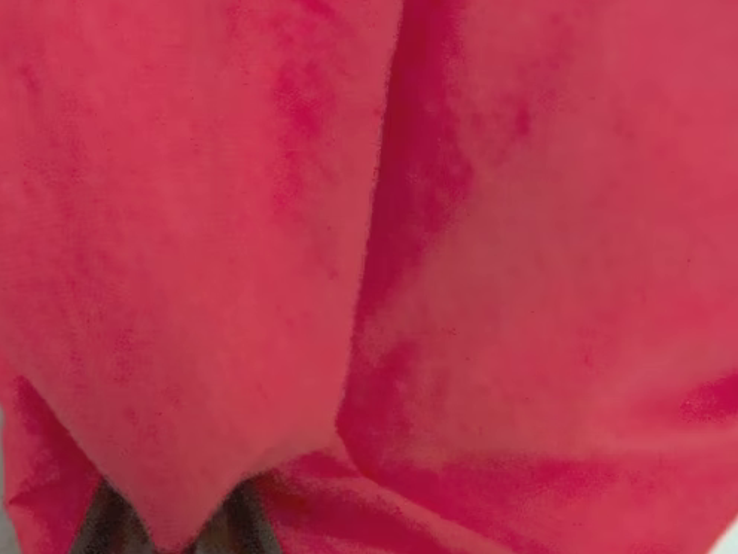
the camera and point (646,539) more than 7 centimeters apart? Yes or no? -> Yes.
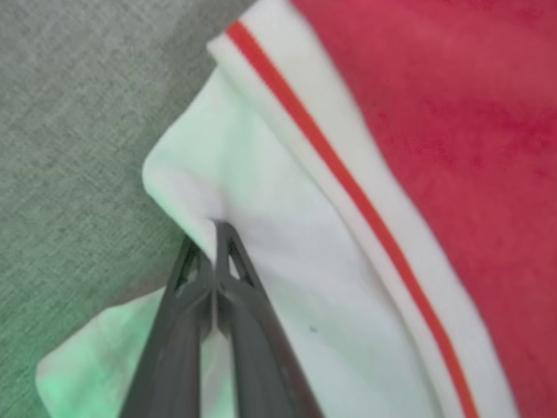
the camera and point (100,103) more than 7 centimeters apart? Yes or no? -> Yes.
